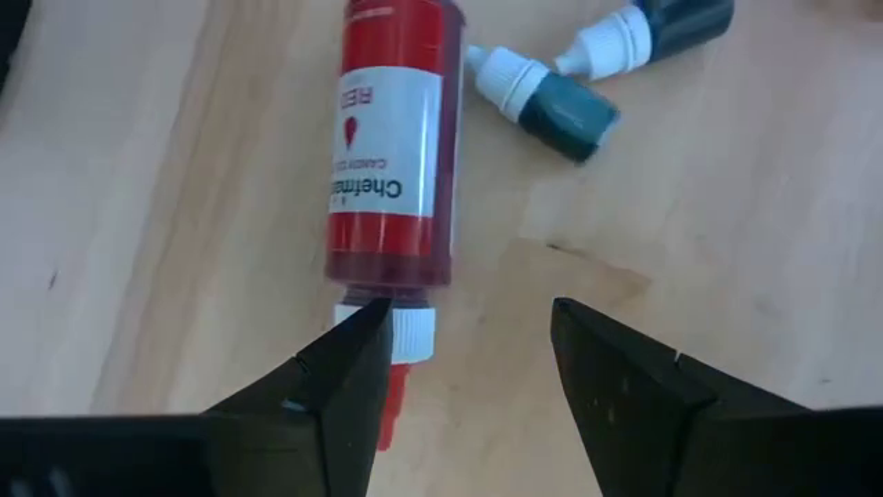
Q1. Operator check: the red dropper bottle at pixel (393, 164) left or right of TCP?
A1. left

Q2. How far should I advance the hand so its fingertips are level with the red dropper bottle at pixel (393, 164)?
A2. 1.3 cm

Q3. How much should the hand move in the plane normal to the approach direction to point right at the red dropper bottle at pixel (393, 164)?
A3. 2.1 cm to the left / 3.6 cm up

